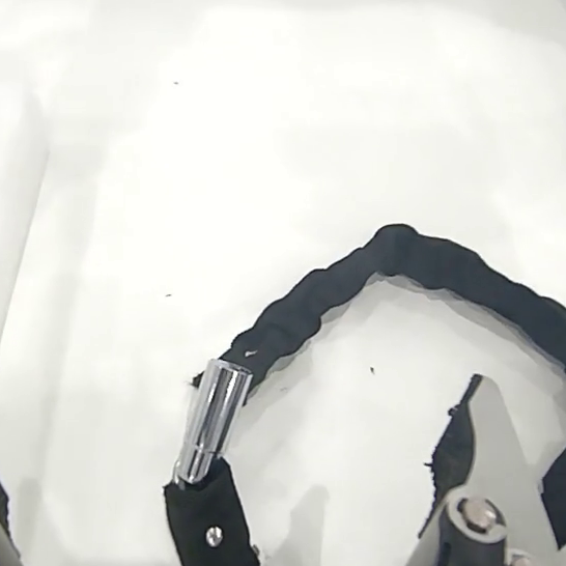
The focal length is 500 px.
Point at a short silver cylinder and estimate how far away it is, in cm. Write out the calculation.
Location: (223, 388)
Edges: (188, 483), (232, 363)
Span in pixels = √((232 - 188)² + (483 - 363)²) = 128 px
Actual span ≈ 4.9 cm
Distance from the camera = focal length × actual span / span in pixels = 500 × 4.9 / 128 = 19.1 cm
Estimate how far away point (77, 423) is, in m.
0.226
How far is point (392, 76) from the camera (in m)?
0.358
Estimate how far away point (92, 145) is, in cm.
30.7
